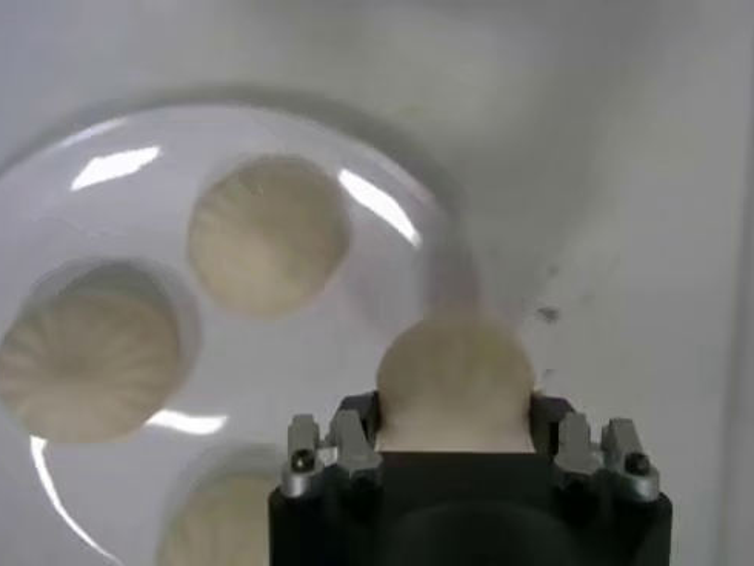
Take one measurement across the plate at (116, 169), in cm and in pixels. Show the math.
Physical size ≈ 19.7 cm
Opposite edges: (11, 169), (258, 466)
Size in the image = √((258 − 11)² + (466 − 169)²) = 386 px
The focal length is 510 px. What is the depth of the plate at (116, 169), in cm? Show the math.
Distance = focal length × physical size / size in the image = 510 × 19.7 / 386 = 26.0 cm
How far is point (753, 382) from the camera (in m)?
0.362
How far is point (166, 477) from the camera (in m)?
0.280
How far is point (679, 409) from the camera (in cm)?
35.7
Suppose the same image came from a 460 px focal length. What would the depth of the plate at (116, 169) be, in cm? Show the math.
Distance = focal length × physical size / size in the image = 460 × 19.7 / 386 = 23.5 cm
